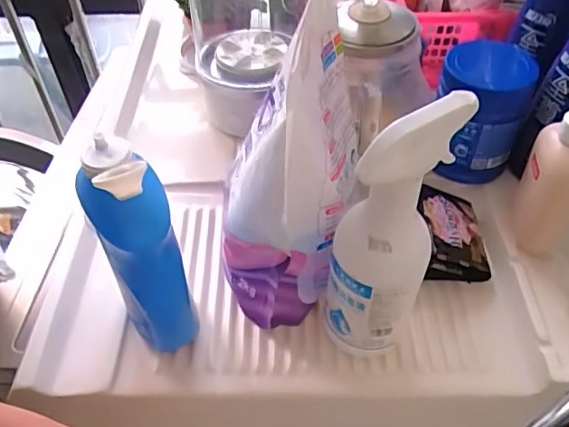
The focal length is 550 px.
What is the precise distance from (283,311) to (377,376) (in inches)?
3.78

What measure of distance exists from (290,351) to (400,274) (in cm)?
14.2

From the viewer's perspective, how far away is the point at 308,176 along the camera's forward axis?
388 mm

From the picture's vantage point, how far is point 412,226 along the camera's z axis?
352mm

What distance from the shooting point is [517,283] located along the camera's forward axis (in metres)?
0.504

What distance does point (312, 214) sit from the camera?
412mm

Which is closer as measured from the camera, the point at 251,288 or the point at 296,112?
the point at 296,112

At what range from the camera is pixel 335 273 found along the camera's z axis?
40.1 centimetres

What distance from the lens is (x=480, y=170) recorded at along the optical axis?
1.851 ft

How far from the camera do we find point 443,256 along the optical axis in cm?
48.7

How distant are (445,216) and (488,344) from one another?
12.5 centimetres

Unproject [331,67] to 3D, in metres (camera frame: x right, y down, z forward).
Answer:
(0.035, -0.108, 0.405)

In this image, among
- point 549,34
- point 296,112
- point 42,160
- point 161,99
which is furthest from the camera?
point 161,99

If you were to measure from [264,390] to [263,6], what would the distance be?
51.0 centimetres

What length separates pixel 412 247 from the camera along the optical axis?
36.3 centimetres

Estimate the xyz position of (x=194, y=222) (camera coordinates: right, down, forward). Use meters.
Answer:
(-0.092, 0.010, 0.571)

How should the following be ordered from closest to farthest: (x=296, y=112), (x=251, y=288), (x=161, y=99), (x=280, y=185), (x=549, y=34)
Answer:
(x=296, y=112) → (x=280, y=185) → (x=251, y=288) → (x=549, y=34) → (x=161, y=99)

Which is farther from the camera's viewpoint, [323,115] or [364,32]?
[364,32]

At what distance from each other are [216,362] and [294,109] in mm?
236

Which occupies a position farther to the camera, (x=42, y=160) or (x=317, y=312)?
(x=42, y=160)

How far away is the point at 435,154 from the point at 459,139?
0.763 ft

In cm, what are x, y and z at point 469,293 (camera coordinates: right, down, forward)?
(17.9, 7.8, 52.4)

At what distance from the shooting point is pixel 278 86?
43.2 centimetres
